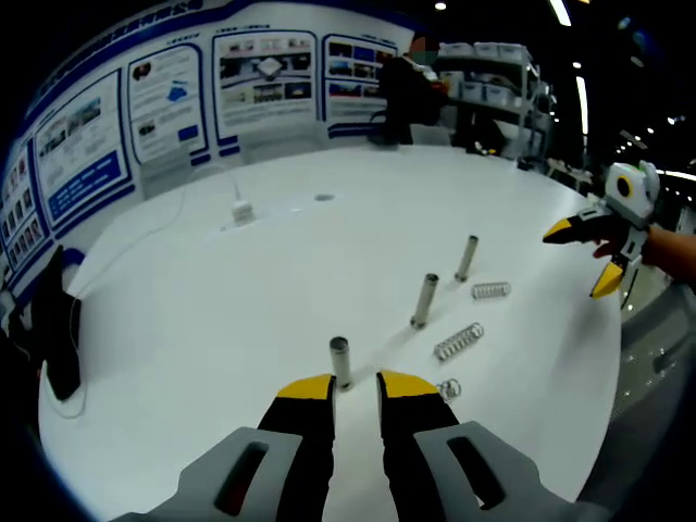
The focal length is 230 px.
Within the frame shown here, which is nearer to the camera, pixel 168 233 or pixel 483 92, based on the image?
pixel 168 233

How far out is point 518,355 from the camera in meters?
0.170

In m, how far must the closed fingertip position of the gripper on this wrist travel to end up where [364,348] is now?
0.077

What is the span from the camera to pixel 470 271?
0.897ft

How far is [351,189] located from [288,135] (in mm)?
644

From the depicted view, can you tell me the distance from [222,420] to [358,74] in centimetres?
266.1

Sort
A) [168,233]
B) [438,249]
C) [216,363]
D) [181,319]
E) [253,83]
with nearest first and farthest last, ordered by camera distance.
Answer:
1. [216,363]
2. [181,319]
3. [438,249]
4. [168,233]
5. [253,83]

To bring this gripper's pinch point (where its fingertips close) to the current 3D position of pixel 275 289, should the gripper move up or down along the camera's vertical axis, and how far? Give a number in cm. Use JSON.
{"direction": "up", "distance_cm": 3.3}

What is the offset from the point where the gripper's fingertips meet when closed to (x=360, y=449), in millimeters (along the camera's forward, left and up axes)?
(6, -3, -67)

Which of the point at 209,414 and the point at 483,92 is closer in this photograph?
the point at 209,414

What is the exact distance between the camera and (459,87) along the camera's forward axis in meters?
1.842

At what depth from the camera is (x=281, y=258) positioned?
29.6 centimetres

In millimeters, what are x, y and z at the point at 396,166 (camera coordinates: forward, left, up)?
(705, -148, 330)

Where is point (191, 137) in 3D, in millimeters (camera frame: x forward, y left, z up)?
(1323, 1297, 1048)

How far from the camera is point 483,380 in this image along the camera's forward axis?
157 millimetres

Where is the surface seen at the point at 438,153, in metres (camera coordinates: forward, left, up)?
(1.033, -0.450, 0.582)

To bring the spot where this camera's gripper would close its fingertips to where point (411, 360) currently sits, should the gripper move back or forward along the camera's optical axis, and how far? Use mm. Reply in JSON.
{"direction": "forward", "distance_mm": 65}

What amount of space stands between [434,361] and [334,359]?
0.097m

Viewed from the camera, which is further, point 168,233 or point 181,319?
point 168,233

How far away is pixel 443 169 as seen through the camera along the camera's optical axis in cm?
73.7

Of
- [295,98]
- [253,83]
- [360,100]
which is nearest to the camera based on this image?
[253,83]

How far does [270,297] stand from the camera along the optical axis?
240 mm

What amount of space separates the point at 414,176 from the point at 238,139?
2.412ft

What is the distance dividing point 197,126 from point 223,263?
1855 millimetres

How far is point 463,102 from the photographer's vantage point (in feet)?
6.219

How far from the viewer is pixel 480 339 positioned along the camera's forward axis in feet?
0.626

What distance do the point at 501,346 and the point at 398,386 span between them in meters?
0.159
